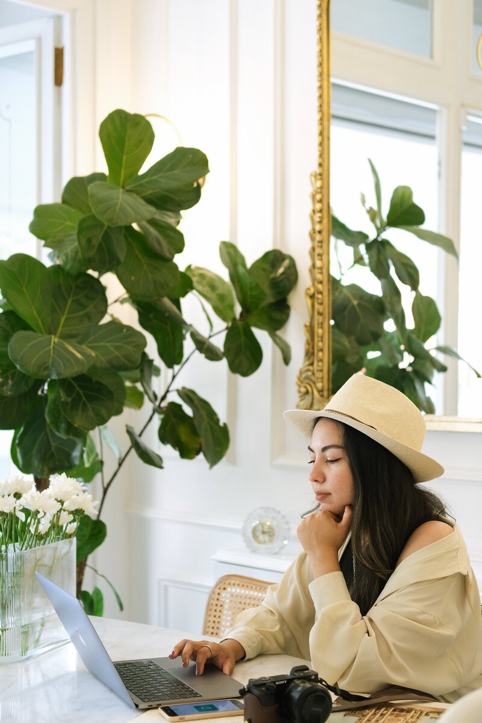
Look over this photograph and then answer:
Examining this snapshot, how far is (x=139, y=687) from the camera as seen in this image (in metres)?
1.52

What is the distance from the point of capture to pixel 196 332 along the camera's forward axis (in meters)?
2.74

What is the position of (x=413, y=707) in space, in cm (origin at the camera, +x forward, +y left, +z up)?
(140, -28, -57)

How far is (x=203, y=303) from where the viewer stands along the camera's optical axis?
3201 millimetres

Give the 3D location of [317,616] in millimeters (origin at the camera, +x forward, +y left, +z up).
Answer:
(1623, -146, -485)

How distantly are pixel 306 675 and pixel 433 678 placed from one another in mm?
346

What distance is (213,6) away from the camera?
10.7 feet

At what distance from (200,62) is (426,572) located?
2.36 m

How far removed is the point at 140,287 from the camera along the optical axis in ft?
7.98

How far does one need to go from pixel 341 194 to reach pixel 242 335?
0.57 m

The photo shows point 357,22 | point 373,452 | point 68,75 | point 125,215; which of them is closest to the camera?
point 373,452

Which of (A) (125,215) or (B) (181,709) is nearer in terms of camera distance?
(B) (181,709)

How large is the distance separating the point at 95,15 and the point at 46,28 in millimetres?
213

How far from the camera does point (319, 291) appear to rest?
2875mm

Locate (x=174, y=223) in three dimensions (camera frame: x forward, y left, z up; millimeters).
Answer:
(2529, 197, 408)

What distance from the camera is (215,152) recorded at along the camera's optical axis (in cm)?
324

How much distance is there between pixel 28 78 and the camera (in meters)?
3.35

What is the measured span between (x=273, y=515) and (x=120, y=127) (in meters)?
1.33

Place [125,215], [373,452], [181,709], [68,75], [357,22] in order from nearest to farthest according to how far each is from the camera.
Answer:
[181,709] < [373,452] < [125,215] < [357,22] < [68,75]

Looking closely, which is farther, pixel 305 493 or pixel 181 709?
pixel 305 493

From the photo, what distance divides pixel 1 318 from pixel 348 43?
1438 millimetres

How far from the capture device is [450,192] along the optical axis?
8.26 ft

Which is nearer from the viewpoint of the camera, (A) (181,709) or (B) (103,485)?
(A) (181,709)
